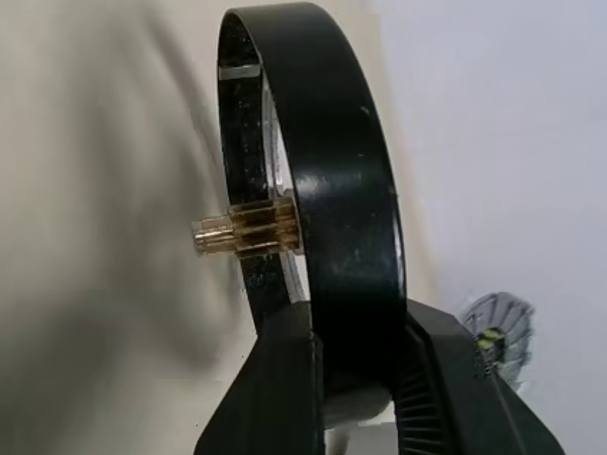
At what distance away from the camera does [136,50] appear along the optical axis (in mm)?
133

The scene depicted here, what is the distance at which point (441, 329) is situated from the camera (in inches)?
3.03

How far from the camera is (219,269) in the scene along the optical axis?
0.16m

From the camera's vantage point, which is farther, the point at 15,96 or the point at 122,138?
the point at 122,138

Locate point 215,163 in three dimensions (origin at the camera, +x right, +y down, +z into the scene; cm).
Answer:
(-2.6, -1.8, 16.6)

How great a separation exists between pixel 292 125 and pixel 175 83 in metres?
0.08

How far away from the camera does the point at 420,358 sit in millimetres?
72

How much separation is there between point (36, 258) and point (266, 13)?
0.06m

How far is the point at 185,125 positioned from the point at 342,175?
82mm

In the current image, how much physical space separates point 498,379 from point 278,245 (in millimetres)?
64

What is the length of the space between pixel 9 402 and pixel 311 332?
4.6 cm

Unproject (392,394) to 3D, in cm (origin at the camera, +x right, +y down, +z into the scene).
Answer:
(1.4, 2.6, 8.5)

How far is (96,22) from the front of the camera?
11.9 centimetres

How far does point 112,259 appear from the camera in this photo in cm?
10.9

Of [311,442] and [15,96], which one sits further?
[15,96]

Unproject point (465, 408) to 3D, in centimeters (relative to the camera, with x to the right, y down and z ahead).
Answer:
(1.9, 2.1, 6.4)

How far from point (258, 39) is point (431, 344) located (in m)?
0.05

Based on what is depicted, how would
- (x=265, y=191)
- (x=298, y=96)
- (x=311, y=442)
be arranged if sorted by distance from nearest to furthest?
(x=311, y=442)
(x=298, y=96)
(x=265, y=191)

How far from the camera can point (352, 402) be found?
8.6 cm

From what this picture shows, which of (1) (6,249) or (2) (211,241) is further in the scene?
(2) (211,241)

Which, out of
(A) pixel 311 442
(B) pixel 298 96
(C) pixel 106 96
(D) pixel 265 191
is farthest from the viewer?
(D) pixel 265 191

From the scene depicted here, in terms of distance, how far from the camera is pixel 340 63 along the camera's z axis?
0.291 feet

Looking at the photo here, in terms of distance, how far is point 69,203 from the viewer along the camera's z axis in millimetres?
100
